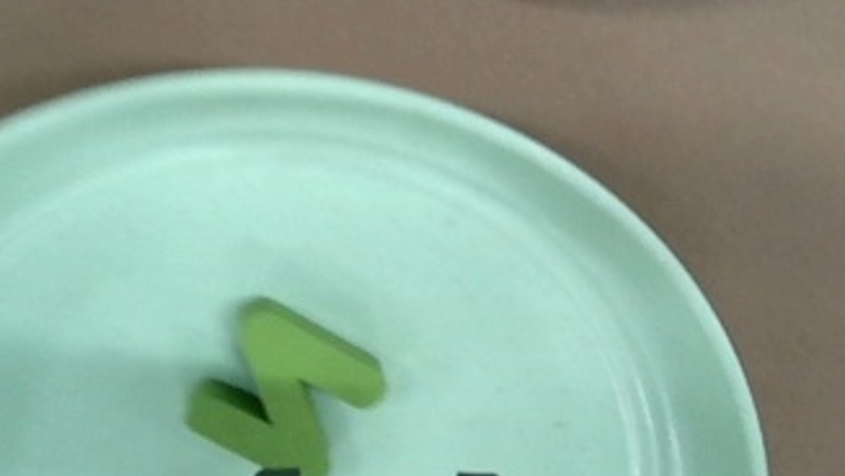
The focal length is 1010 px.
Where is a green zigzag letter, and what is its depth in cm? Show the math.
Pixel: (272, 428)
Opposite edges: (251, 458), (323, 329)
Apparent size = √((323 − 251)² + (458 − 329)²) = 148 px
True size ≈ 2.9 cm
Distance from the camera = focal length × true size ÷ apparent size = 1010 × 2.9 ÷ 148 = 19.8 cm
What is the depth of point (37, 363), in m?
0.192
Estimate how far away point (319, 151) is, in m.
0.182
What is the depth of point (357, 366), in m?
0.195
